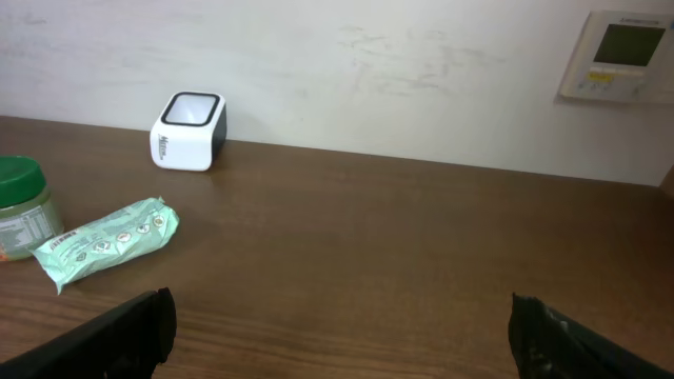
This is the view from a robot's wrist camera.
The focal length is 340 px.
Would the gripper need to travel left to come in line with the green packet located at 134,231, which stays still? Yes.
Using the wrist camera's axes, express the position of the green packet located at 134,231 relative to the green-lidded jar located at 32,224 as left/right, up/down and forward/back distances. Right 9.1 cm, down 0.7 cm, forward 1.2 cm.
